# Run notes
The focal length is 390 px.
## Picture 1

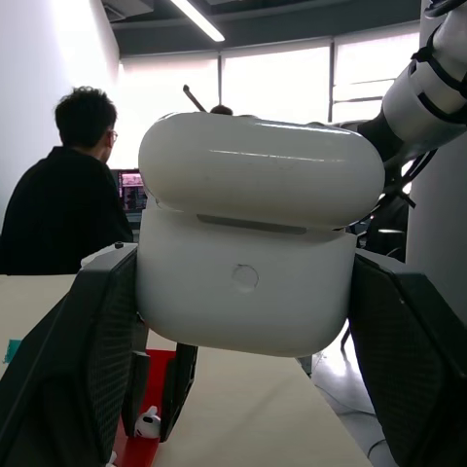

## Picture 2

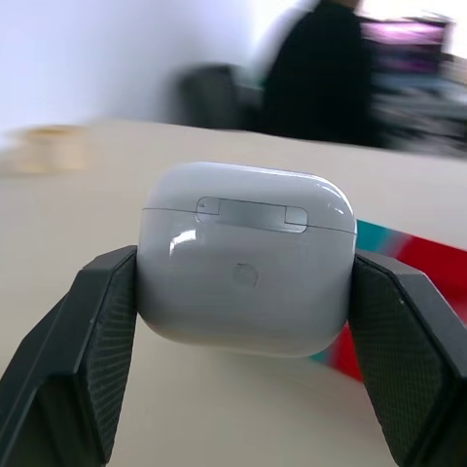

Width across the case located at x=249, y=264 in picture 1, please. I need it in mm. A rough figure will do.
49 mm
